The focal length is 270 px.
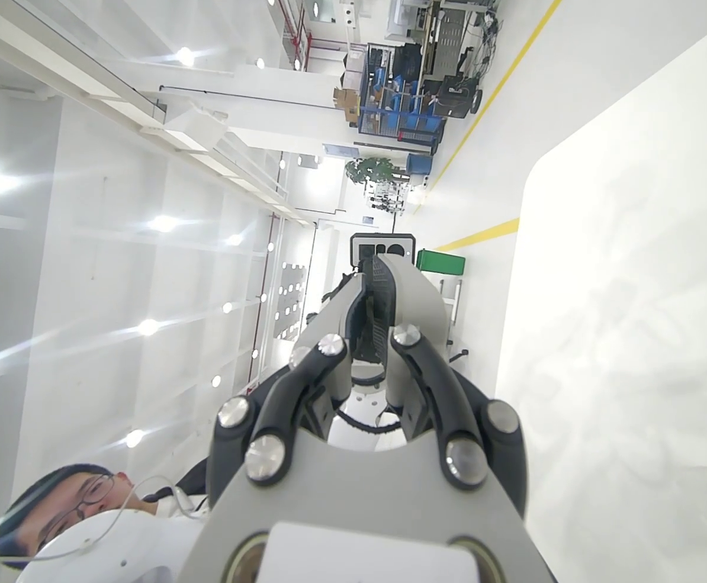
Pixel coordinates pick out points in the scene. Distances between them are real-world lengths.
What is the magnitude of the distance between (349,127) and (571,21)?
399.0 centimetres

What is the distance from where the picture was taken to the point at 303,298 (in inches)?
303.79

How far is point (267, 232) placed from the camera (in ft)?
24.341

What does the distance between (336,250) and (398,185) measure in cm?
252.6

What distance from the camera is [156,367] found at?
478.4 centimetres

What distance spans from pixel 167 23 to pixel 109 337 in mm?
4894

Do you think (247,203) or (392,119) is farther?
(247,203)

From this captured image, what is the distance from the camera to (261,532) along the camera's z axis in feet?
0.178

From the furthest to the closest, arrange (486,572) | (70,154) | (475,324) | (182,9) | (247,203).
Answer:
(247,203), (182,9), (70,154), (475,324), (486,572)

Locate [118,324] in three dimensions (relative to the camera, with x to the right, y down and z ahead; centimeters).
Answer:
(-346.7, 46.1, 417.3)

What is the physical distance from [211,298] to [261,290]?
165.8 centimetres

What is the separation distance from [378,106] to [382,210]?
9.594 ft

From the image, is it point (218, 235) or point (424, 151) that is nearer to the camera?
point (424, 151)

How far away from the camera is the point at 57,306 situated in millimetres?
3516

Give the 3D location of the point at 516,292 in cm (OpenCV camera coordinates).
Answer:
(30.9, 0.0, 48.1)

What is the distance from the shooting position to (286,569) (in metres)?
0.048

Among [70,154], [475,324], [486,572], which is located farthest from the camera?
[70,154]

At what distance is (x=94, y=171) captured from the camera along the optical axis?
3757mm

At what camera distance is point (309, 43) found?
5597mm

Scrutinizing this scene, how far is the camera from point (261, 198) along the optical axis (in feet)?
22.352

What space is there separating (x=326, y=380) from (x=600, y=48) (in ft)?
6.923

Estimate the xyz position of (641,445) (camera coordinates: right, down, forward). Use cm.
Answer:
(26.5, 14.0, 23.9)

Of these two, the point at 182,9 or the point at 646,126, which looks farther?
the point at 182,9
